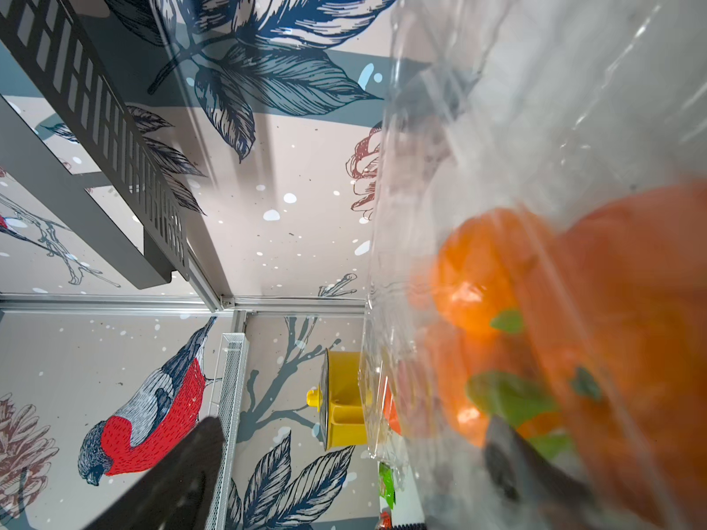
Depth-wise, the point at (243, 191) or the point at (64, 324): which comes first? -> point at (243, 191)
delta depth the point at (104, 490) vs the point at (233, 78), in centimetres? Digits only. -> 29.5
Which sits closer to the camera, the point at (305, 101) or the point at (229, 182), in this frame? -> point at (305, 101)
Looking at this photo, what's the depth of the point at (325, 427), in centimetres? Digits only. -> 53.6
